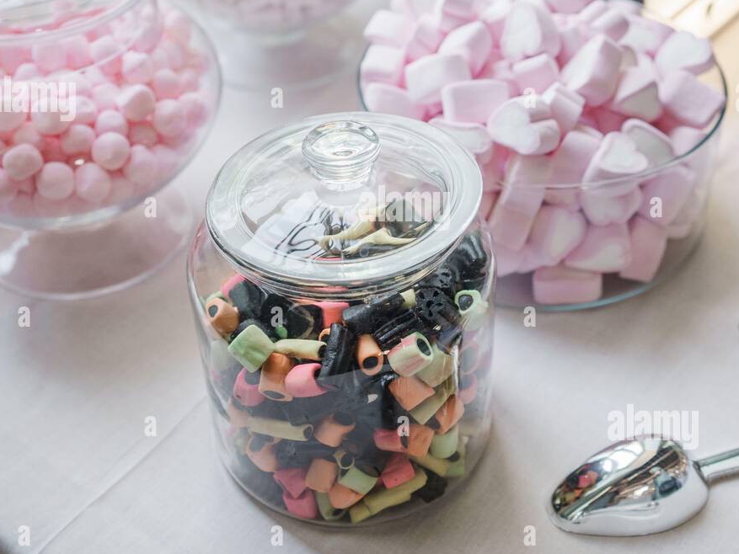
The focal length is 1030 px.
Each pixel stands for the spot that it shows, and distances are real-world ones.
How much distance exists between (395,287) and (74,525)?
296 mm

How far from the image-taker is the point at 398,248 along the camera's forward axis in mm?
625

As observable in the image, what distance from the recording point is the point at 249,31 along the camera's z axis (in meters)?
1.09

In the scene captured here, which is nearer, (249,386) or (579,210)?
(249,386)

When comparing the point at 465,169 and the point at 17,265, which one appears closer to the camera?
the point at 465,169

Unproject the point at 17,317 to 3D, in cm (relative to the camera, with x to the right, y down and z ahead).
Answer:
(-30, 3, 89)

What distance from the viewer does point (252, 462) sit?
71cm

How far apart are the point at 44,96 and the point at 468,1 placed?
0.37 meters

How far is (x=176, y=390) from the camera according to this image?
0.82m

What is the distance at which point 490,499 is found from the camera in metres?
0.73

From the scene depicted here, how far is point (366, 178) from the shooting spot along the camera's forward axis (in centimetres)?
68

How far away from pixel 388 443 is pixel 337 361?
8 cm

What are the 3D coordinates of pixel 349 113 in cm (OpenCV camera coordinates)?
(-1, -12, 73)

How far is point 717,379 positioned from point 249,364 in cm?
38

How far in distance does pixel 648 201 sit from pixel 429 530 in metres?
0.33

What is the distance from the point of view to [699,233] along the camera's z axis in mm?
905

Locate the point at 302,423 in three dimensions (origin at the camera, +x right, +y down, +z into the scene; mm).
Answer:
(-41, 92, 646)

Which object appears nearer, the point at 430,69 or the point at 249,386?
the point at 249,386

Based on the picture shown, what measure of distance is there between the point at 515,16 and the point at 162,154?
12.6 inches

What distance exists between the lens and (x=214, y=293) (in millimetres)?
687

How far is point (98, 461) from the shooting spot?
772mm
